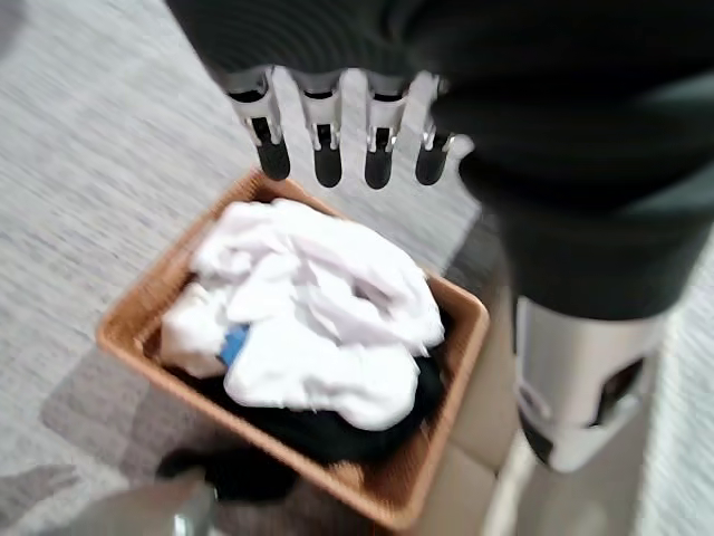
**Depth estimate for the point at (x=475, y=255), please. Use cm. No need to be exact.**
87 centimetres

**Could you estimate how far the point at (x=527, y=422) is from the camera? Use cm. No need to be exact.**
14 centimetres

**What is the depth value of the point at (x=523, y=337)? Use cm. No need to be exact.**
11 centimetres

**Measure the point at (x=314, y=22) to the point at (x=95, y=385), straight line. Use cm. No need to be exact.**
70 centimetres

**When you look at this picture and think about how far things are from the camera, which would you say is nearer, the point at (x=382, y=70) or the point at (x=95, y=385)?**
the point at (x=382, y=70)

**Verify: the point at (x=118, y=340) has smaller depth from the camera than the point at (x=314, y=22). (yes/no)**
no

